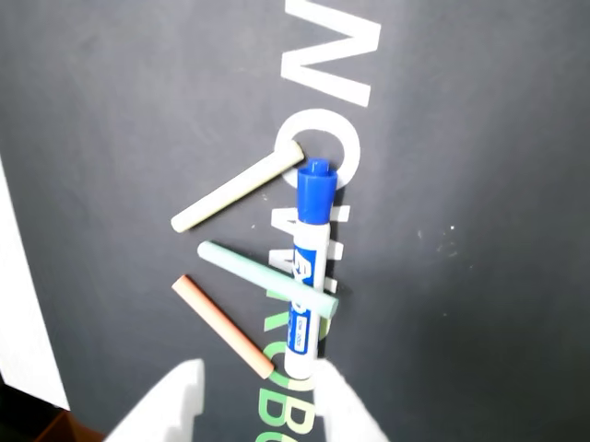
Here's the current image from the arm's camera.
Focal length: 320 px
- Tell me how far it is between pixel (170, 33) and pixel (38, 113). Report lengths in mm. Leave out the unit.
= 95
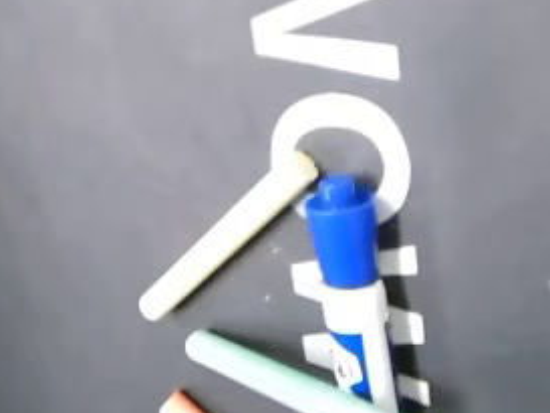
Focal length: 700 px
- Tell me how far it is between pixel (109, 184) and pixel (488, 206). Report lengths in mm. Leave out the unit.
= 119
